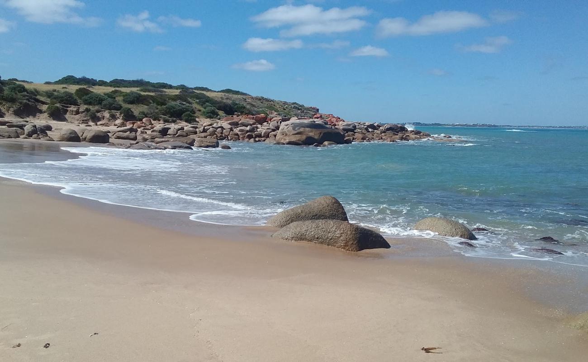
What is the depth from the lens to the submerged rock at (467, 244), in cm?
820.3
